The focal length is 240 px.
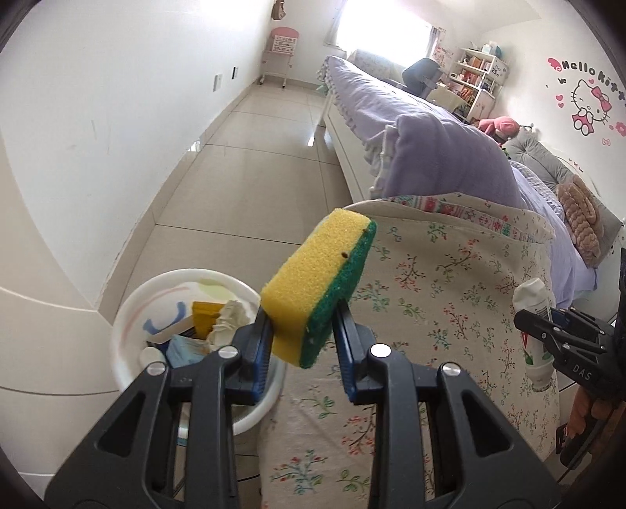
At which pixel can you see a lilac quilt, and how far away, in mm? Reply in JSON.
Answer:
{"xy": [430, 156], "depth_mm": 277}

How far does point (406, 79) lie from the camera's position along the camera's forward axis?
1.673m

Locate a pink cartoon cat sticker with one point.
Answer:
(587,102)

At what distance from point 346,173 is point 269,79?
2250 millimetres

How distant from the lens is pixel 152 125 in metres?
0.512

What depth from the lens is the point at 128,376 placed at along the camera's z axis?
0.169m

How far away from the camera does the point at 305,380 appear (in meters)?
0.197

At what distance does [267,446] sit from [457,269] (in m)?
0.342

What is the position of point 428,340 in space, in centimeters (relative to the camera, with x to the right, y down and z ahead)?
(15.7, 11.8, 25.6)

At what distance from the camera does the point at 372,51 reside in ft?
6.144

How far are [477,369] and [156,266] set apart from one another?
740 millimetres

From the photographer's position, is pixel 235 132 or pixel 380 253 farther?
pixel 235 132

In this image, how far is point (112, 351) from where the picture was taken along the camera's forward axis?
167mm

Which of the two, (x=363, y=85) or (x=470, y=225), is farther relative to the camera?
(x=363, y=85)

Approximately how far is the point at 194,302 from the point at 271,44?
2921 mm

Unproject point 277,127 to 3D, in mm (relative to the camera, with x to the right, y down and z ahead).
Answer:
(-164, -746, 1384)

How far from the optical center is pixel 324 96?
2.351m

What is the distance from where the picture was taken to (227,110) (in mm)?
1306

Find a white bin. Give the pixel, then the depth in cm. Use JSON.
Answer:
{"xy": [129, 313], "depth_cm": 20.3}

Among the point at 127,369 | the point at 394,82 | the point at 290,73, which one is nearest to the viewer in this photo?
the point at 127,369
